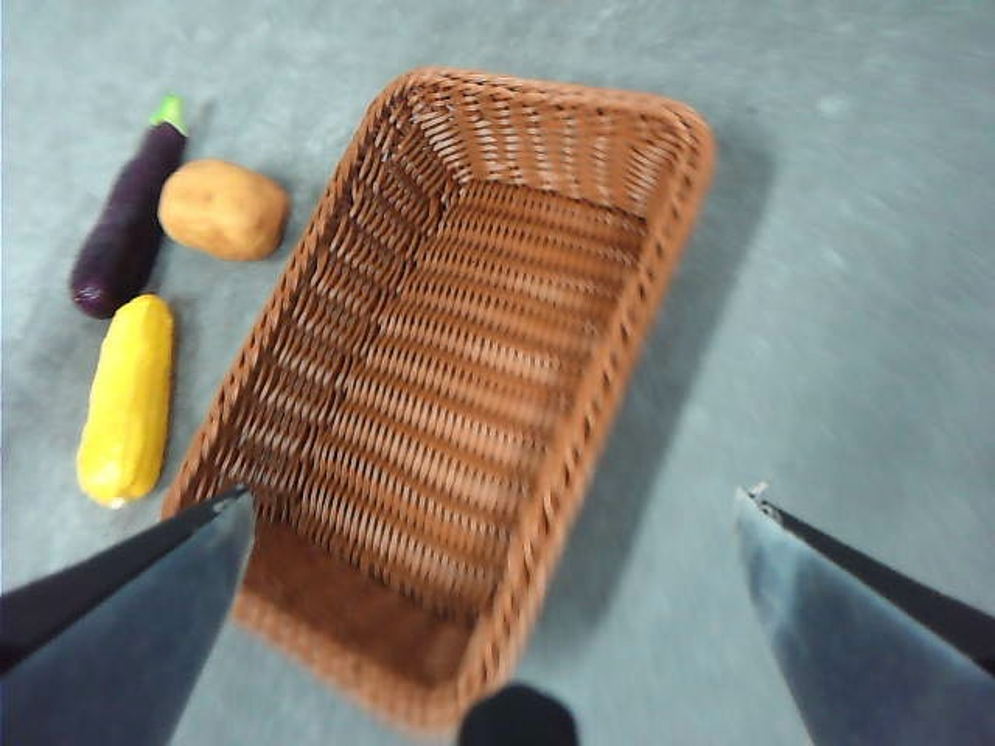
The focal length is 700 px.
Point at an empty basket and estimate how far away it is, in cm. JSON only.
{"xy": [468, 358], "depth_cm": 37.4}
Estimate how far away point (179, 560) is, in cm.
9.1
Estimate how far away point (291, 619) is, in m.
0.297
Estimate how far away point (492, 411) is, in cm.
35.8
